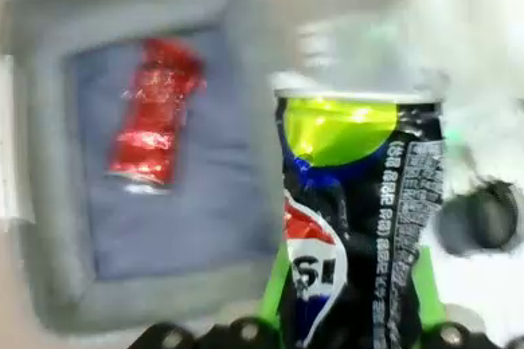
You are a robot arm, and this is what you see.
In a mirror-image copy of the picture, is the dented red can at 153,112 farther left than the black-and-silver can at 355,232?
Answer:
no
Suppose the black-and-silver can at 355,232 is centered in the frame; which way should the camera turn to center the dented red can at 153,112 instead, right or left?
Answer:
left
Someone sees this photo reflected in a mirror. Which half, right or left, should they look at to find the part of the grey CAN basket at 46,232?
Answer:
right
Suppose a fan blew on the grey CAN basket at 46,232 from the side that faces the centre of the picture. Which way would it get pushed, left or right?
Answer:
left
